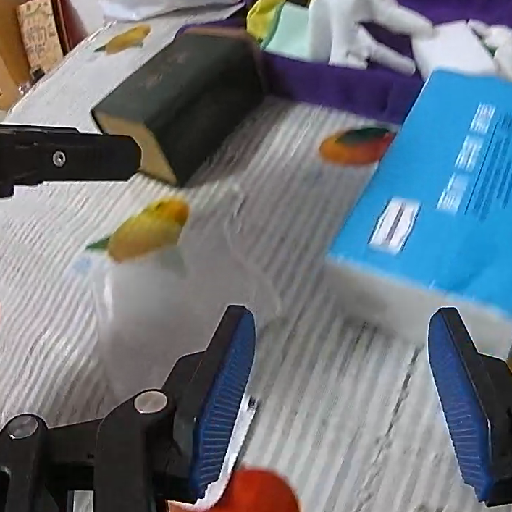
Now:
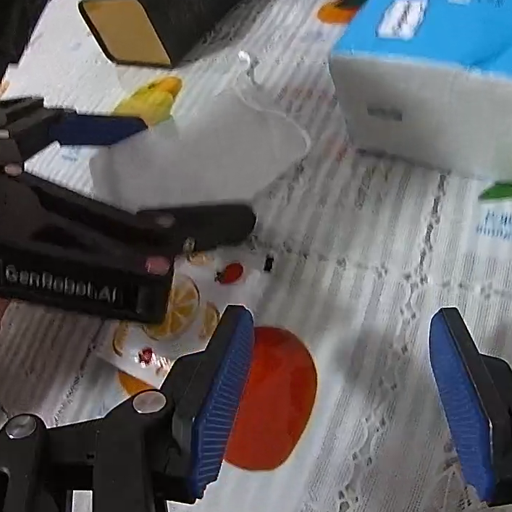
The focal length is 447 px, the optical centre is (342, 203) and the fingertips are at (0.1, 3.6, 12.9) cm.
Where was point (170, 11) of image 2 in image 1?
[178, 135]
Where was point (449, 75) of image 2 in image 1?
[426, 297]
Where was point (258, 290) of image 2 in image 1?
[254, 436]
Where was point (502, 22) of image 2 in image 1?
[482, 241]
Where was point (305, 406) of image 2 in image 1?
out of view
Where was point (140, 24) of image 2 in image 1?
[150, 145]
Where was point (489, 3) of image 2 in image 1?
[474, 215]
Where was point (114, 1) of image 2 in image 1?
[126, 121]
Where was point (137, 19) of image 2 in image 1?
[147, 141]
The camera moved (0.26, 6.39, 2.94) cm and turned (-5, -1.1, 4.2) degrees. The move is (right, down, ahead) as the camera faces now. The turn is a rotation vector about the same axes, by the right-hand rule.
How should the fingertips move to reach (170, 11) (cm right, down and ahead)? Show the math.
Match in image 1: (178, 135)
Lens distortion: too large to triangulate
Depth: about 25.8 cm
Right of the camera: about -11.3 cm
Down from the camera: about -12.6 cm
From the fingertips = (right, down, depth) - fingertips = (-11.3, -12.6, 25.8) - (0.1, 3.6, 12.9) = (-11.4, -16.2, 12.9) cm
Is that point where the fingertips would close? no
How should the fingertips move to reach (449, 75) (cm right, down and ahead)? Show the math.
Match in image 1: (426, 297)
Lens distortion: small
Without the rotation = (426, 297) rotated by (5, 1.1, -4.2) degrees = (439, 251)
Shift in y = 251 - 75 = 176 px
Pixels from centre = 251 - 203 = 48 px
Depth = (focal length * move down - pixels from centre * move ahead) / shift = (447 * 6.39 - 48 * 2.94) / 176 = (2856.33 - 141.12) / 176 = 2715.21 / 176 = 15.4 cm
Right of the camera: about 3.9 cm
Down from the camera: about -4.7 cm
From the fingertips = (right, down, depth) - fingertips = (3.9, -4.7, 15.4) - (0.1, 3.6, 12.9) = (3.8, -8.3, 2.5) cm
Is that point where the fingertips would close? no
